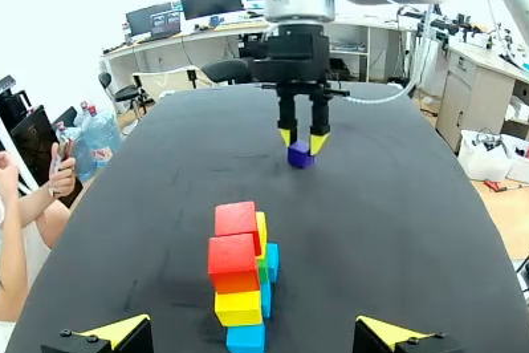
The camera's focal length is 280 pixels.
Ranked by vertical place in the image, with rank 1 nearest the top edge, which of the blue end cube at (x=245, y=341) or the purple cube at (x=298, y=155) has the lower-numbered rank?
Answer:
the purple cube
Which of the purple cube at (x=298, y=155) or the red cube at (x=234, y=272) could a straight wire from the camera reach only using the longer length?
Answer:
the purple cube
Sweeping your gaze up the frame from its lower edge, which would you notice first, the yellow cube at (x=240, y=308) or the purple cube at (x=298, y=155)?
Answer:
the yellow cube
